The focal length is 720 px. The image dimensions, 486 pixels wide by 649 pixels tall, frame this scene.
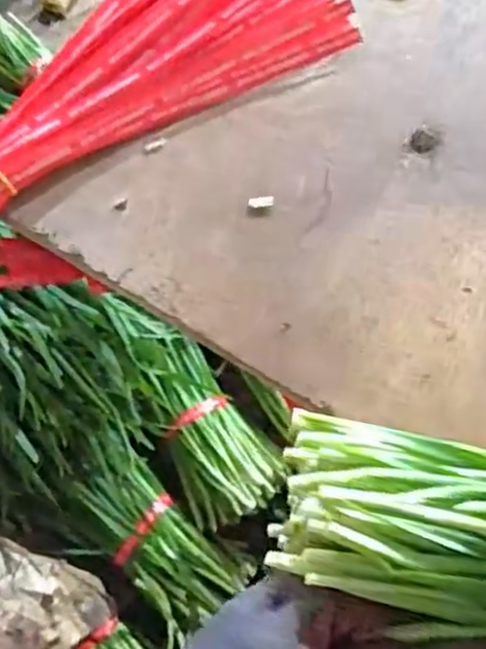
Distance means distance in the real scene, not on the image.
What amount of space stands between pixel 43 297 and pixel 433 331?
14.90 inches

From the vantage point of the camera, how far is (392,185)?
1.569ft

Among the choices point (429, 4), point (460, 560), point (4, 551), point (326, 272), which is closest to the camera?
point (460, 560)

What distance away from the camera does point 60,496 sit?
688 mm

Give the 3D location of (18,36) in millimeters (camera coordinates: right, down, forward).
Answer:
(-304, -390, 968)

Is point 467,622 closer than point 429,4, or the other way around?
point 467,622

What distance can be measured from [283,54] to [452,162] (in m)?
0.145

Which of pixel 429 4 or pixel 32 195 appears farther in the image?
pixel 429 4

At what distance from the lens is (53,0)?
1.094 meters

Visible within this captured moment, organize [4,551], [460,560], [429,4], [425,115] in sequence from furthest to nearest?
1. [4,551]
2. [429,4]
3. [425,115]
4. [460,560]

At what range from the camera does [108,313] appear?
67.5 centimetres

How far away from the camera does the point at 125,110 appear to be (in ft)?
1.627

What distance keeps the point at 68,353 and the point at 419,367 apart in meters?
0.351

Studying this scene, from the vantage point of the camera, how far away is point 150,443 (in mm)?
728

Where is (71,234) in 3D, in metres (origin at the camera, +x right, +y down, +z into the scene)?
(-0.113, -0.059, 0.470)

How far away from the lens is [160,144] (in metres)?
0.498

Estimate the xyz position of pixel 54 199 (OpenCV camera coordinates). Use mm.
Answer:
(-126, -83, 476)

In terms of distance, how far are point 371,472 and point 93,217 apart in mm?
252

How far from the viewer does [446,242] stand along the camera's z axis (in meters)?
0.462

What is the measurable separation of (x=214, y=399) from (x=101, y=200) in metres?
0.348

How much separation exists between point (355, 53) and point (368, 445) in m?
0.318

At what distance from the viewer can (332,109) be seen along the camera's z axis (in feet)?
1.664

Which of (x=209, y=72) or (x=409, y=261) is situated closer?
(x=409, y=261)
